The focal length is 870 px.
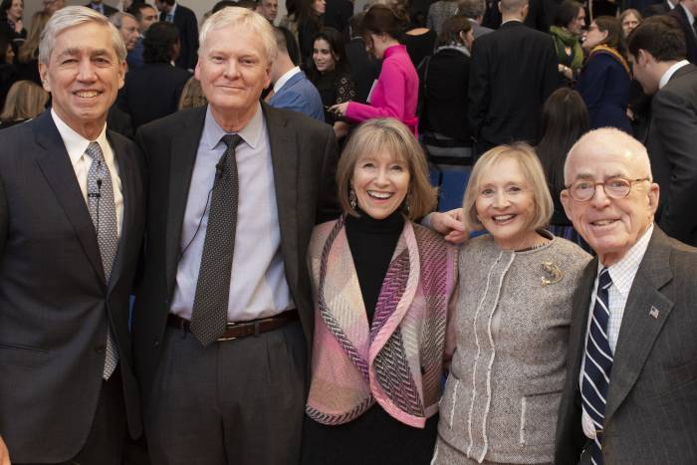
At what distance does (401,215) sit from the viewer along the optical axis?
3.00 meters

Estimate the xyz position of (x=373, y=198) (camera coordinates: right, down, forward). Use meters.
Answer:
(0.08, -0.11, 2.91)

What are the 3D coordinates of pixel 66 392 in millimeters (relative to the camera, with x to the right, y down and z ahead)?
(-875, 497, 2695)

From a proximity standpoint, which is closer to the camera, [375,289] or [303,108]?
[375,289]

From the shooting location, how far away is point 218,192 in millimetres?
2844

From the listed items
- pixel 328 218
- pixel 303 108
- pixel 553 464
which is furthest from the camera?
pixel 303 108

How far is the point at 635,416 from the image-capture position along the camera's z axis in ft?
7.17

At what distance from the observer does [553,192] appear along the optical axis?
4.84 m

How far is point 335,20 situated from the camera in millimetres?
10156

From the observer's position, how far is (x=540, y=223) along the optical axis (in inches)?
108

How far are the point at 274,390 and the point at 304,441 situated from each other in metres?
0.22

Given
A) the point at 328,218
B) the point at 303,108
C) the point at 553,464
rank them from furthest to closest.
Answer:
1. the point at 303,108
2. the point at 328,218
3. the point at 553,464

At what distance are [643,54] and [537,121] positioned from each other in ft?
6.40

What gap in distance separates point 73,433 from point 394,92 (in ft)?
12.0

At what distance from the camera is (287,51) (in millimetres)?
5098

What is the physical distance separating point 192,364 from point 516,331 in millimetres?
1050

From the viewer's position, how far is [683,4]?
632cm

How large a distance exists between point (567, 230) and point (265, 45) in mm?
2631

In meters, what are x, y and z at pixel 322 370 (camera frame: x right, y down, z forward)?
(-0.09, 0.46, 2.89)

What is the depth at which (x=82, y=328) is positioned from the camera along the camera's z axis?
2.69m

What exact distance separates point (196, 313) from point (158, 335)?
17 cm

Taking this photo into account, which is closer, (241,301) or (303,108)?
(241,301)
